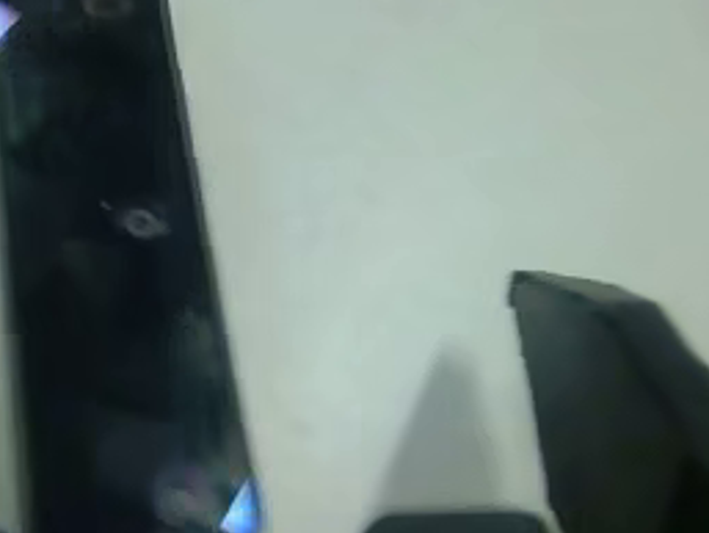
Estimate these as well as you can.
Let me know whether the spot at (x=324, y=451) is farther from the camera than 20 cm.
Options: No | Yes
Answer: No
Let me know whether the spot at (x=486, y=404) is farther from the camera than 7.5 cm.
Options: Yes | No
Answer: Yes
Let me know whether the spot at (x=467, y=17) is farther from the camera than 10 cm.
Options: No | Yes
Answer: Yes
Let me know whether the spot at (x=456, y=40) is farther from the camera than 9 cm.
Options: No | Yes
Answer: Yes
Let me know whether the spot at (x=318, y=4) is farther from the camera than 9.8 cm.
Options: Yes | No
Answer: Yes
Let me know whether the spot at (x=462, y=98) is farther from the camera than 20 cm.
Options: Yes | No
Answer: No
